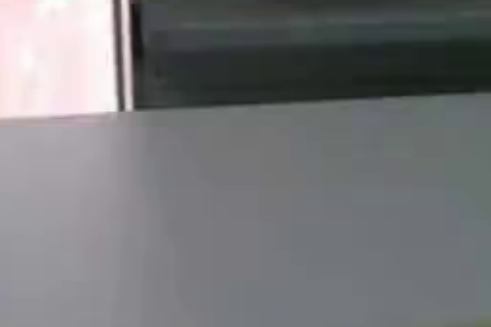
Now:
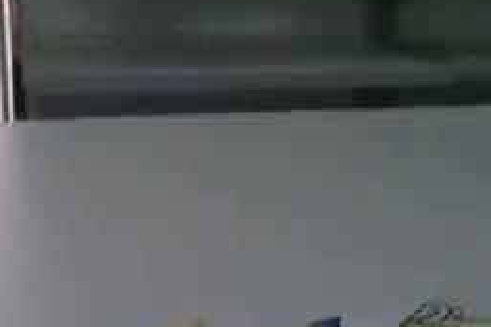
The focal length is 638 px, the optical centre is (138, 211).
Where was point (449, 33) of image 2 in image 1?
out of view
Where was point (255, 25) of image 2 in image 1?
out of view
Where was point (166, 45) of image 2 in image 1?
out of view
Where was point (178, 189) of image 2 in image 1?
[384, 244]
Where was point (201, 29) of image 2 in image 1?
out of view
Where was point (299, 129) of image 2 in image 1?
out of view
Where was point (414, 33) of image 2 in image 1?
out of view
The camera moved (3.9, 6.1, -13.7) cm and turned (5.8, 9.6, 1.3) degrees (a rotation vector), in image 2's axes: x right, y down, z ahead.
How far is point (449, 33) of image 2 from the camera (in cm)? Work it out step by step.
Same point in image 1: out of view, so can't triangulate
Depth: about 165.9 cm
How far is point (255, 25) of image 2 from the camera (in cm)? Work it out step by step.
Same point in image 1: out of view, so can't triangulate
Depth: about 157.6 cm
